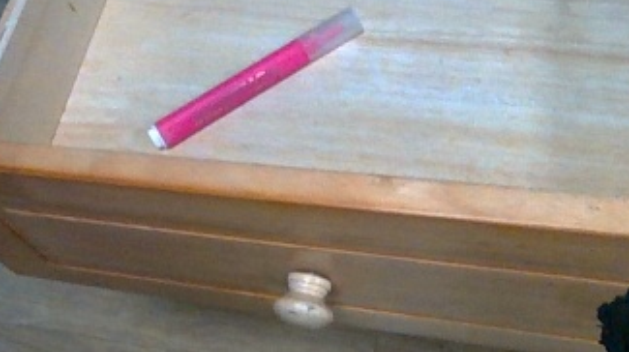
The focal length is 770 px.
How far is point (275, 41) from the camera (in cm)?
42.9
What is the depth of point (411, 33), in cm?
40.8
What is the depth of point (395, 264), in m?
0.289
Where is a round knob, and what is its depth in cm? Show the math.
Position in the image: (306, 298)
Endpoints: (303, 271), (303, 327)
Apparent span = 327 - 271 = 56 px
Physical span ~ 2.3 cm
Depth = focal length * physical span / apparent span = 770 * 2.3 / 56 = 31.6 cm
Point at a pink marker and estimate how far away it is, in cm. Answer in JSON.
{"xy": [252, 78], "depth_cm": 40.7}
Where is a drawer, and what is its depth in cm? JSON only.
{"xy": [374, 204], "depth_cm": 25.5}
